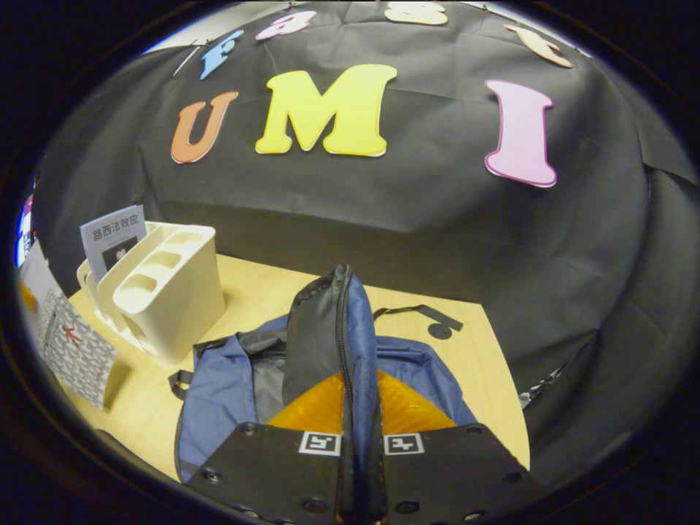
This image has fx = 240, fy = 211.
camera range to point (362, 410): 0.09 m
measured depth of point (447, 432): 0.06 m
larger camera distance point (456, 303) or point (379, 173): Point (456, 303)
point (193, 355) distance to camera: 0.30 m
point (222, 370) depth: 0.29 m
